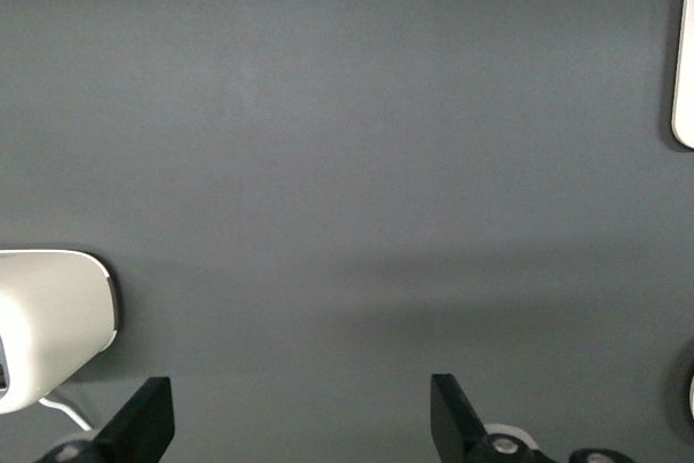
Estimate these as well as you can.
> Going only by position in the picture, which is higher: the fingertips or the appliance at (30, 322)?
the appliance at (30, 322)
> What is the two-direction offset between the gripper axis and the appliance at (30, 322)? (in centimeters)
27.3 left; 4.1 down
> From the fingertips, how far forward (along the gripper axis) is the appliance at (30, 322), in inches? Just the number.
9.7
